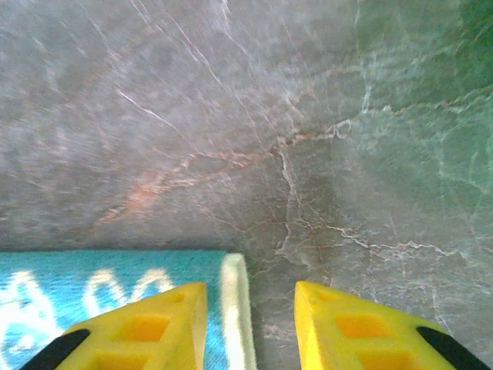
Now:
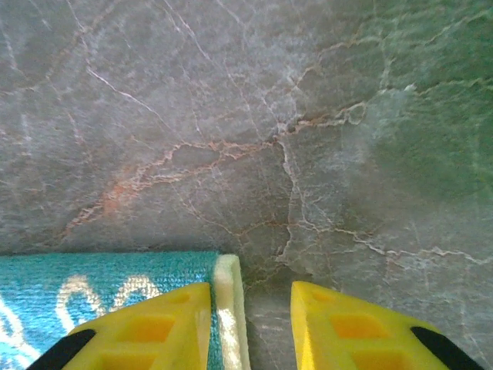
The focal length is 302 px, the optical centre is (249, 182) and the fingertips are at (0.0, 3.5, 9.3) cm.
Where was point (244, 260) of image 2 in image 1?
[249, 253]
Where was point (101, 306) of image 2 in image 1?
[124, 295]
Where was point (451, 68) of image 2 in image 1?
[420, 93]
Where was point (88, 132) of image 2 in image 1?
[116, 143]
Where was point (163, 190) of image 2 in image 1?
[179, 193]
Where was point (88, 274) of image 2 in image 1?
[113, 267]
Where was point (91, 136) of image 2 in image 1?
[117, 146]
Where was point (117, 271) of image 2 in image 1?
[138, 265]
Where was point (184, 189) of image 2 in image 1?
[198, 192]
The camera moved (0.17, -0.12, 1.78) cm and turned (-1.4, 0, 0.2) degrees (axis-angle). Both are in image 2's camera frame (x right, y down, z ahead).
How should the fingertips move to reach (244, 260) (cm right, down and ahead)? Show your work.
In image 1: (249, 253)
Lens distortion: small
Without the rotation = (249, 253) rotated by (1.4, 0, -0.2) degrees = (249, 245)
Disparity in y = 245 - 260 = -15 px
Pixels from centre = 245 - 182 = 63 px
Depth = (focal length * move down - pixels from centre * move ahead) / disparity = (302 * (-0.12) - 63 * 1.78) / (-15) = (-36.24 - 112.14) / (-15) = -148.38 / (-15) = 9.9 cm
Right of the camera = (x - centre x) * depth / focal length = (244 - 249) * 9.9 / 302 = -0.2 cm
Down from the camera = (y - centre y) * depth / focal length = (260 - 182) * 9.9 / 302 = 2.6 cm
From the fingertips = (right, down, depth) - fingertips = (-0.2, 2.6, 9.9) - (0.0, 3.5, 9.3) = (-0.2, -0.9, 0.6) cm
Between the fingers? maybe
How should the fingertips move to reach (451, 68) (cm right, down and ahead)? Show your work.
In image 1: (420, 93)
Lens distortion: small
Without the rotation = (420, 93) rotated by (1.4, 0, -0.2) degrees = (421, 84)
Disparity in x = 421 - 451 = -30 px
Pixels from centre = 421 - 249 = 172 px
Depth = (focal length * move right - pixels from centre * move ahead) / disparity = (302 * 0.17 - 172 * 1.78) / (-30) = (51.34 - 306.16) / (-30) = -254.82 / (-30) = 8.5 cm
Right of the camera = (x - centre x) * depth / focal length = (451 - 249) * 8.5 / 302 = 5.7 cm
Down from the camera = (y - centre y) * depth / focal length = (68 - 182) * 8.5 / 302 = -3.2 cm
From the fingertips = (right, down, depth) - fingertips = (5.7, -3.2, 8.5) - (0.0, 3.5, 9.3) = (5.7, -6.7, -0.8) cm
Between the fingers? no
